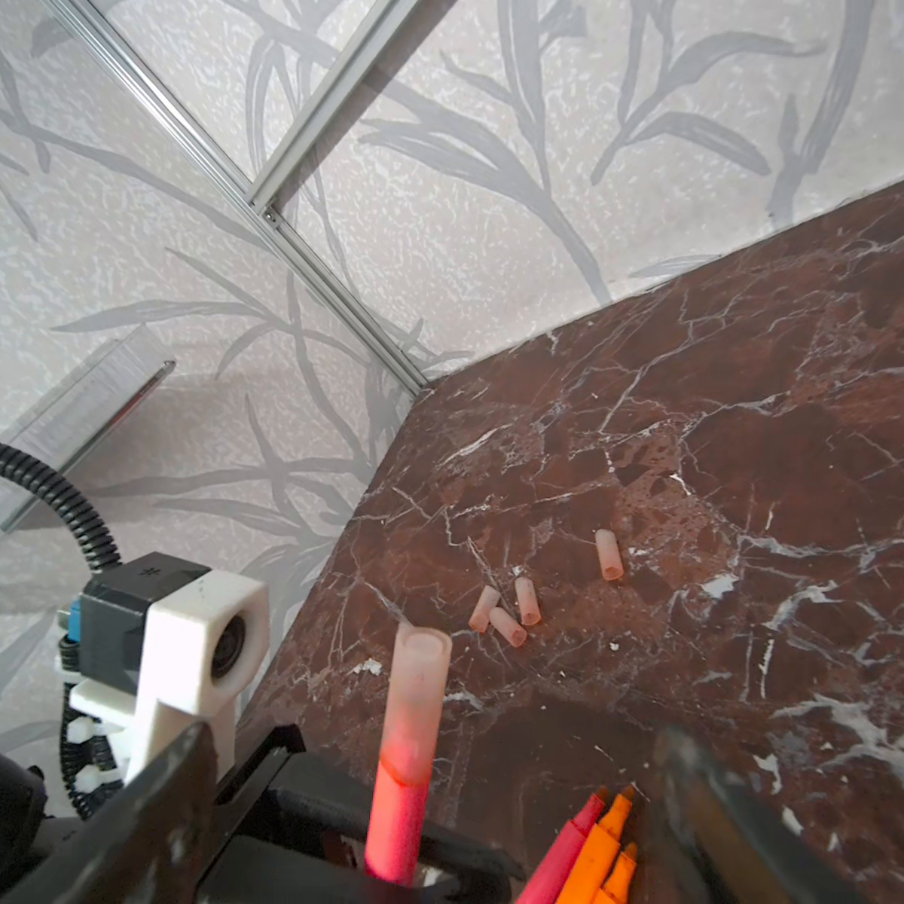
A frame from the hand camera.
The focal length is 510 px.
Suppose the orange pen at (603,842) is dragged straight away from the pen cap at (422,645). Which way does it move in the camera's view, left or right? Right.
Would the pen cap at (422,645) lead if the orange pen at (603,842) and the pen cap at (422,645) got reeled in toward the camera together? Yes.
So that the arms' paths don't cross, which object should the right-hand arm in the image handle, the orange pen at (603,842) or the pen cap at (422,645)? The orange pen.
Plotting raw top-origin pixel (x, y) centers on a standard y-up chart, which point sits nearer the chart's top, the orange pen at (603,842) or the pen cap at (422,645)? The orange pen.
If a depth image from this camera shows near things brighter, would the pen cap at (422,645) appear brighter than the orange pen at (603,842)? Yes.
